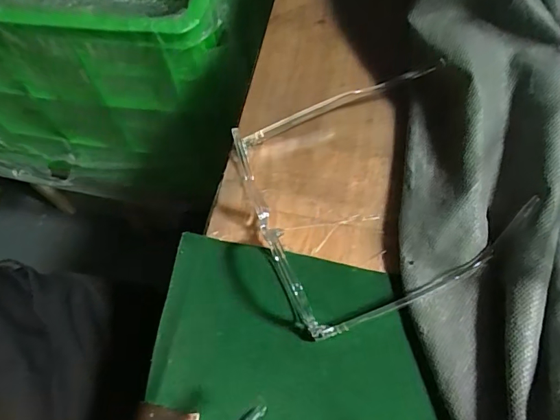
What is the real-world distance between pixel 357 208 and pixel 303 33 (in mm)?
177

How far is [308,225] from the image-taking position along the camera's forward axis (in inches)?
12.54

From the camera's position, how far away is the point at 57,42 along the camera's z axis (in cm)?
53.2

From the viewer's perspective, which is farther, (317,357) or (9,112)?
(9,112)

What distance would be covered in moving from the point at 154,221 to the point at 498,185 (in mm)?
860

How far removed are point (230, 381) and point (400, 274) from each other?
0.402ft

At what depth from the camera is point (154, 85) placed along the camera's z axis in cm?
59.2

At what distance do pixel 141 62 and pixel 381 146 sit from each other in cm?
34.3

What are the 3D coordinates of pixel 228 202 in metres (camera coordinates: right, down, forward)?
(-0.037, -0.005, 0.327)

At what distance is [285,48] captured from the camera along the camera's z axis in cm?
39.7

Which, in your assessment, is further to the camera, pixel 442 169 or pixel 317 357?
pixel 442 169

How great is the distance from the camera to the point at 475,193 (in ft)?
0.912

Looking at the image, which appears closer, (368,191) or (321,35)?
(368,191)

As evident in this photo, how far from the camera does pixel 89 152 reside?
2.457 feet

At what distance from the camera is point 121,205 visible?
41.11 inches

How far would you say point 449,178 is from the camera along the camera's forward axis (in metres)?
0.297

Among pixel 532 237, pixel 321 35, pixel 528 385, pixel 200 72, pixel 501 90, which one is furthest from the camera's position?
pixel 200 72

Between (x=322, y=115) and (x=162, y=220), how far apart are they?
74.3 cm

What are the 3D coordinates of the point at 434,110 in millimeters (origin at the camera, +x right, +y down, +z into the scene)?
(107, -69, 319)

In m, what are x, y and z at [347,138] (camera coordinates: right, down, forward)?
(0.052, -0.055, 0.352)

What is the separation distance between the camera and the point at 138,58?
546mm

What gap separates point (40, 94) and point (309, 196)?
1.599 feet

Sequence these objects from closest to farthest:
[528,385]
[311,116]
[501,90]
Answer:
[528,385]
[501,90]
[311,116]
